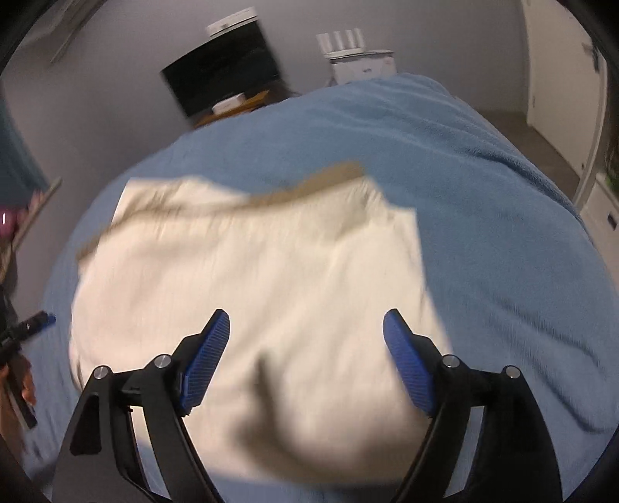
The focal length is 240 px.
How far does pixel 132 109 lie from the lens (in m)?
1.229

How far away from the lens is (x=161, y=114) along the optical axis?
1308 millimetres

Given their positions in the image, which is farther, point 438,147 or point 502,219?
point 438,147

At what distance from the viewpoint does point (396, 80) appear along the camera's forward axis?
1.784ft

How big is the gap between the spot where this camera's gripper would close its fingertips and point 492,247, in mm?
228

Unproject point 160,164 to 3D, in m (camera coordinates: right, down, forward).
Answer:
(-0.536, -0.322, 0.717)

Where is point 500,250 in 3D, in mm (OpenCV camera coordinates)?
(218, -2, 205)

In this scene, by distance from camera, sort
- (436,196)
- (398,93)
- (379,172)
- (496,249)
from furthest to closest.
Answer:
(398,93)
(379,172)
(436,196)
(496,249)

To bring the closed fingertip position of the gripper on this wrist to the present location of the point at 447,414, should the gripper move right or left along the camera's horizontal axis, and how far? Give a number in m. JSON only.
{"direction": "right", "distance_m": 0.040}

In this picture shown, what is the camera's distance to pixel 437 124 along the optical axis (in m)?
0.349

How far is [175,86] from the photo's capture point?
108.6 cm

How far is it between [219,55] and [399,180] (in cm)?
140.3

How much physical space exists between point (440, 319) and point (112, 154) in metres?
2.471

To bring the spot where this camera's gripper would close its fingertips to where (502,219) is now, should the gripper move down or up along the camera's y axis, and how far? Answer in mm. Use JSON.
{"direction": "up", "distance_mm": 77}

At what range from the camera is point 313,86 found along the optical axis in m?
1.224

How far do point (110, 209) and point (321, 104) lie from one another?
82.6cm

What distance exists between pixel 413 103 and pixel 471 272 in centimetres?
41.7

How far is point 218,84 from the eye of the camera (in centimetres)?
112.5

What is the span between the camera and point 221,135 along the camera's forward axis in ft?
2.159

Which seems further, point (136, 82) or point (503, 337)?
point (136, 82)

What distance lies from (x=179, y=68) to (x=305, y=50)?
787 mm

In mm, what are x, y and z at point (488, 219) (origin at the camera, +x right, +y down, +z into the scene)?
(219, -40, 226)

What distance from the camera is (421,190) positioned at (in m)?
0.287

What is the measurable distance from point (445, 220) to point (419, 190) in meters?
0.060

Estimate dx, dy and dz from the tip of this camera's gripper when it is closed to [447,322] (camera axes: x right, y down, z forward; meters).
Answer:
(0.137, 0.033, 0.070)

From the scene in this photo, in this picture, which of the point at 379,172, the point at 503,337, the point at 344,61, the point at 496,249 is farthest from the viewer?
the point at 344,61

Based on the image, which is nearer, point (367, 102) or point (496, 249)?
point (496, 249)
